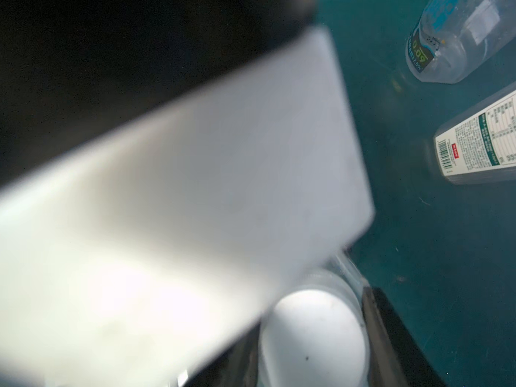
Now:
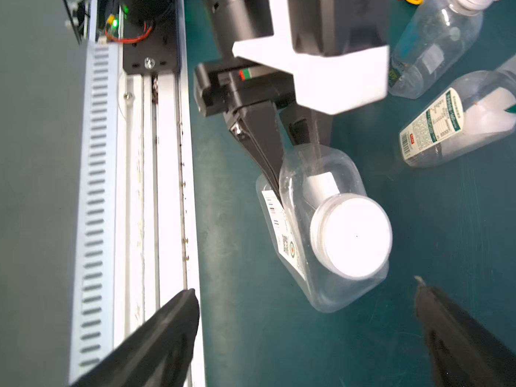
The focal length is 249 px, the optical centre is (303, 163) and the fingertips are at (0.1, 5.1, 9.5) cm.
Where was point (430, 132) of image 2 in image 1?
[487, 149]
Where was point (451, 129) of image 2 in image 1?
out of view
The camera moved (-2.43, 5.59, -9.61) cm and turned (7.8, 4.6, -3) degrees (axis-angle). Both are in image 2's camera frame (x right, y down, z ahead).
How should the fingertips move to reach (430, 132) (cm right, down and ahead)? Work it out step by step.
In image 1: (487, 149)
Lens distortion: small
Corrected for the turn = (487, 149) rotated by (-7.8, -4.6, 3) degrees = (458, 191)
Disparity in y = 191 - 132 = 59 px
Pixels from centre = 191 - 163 = 28 px
Depth = (focal length * move down - pixels from centre * move ahead) / disparity = (249 * 5.59 - 28 * (-9.61)) / 59 = (1391.91 - (-269.08)) / 59 = 1660.99 / 59 = 28.2 cm
Right of the camera: about 14.4 cm
Down from the camera: about -3.2 cm
Offset = (right, down, depth) - fingertips = (14.4, -3.2, 28.2) - (0.1, 5.1, 9.5) = (14.3, -8.3, 18.7) cm
Is that point where the fingertips would close? no
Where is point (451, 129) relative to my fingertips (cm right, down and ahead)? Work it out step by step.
In image 1: out of view, so can't triangulate
Depth: about 25.1 cm
Right of the camera: about 14.9 cm
Down from the camera: about -3.1 cm
Offset = (right, down, depth) - fingertips = (14.9, -3.1, 25.1) - (0.1, 5.1, 9.5) = (14.8, -8.2, 15.6) cm
Is that point where the fingertips would close? no
